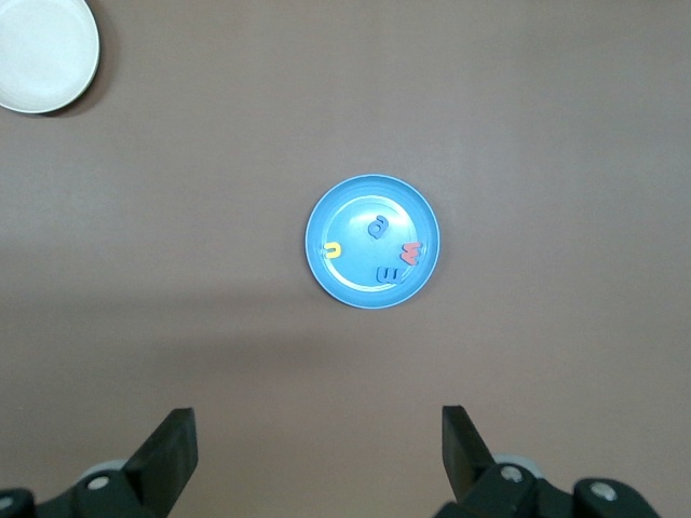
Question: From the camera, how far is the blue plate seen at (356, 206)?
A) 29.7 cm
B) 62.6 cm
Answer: B)

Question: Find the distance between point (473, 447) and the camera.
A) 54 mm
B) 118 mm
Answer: B)

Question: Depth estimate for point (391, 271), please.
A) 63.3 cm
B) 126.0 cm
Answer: A)

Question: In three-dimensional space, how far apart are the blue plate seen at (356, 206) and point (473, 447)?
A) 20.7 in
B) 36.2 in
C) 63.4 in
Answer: A)

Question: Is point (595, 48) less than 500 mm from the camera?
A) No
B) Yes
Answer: A)

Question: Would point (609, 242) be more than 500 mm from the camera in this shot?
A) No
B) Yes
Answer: B)

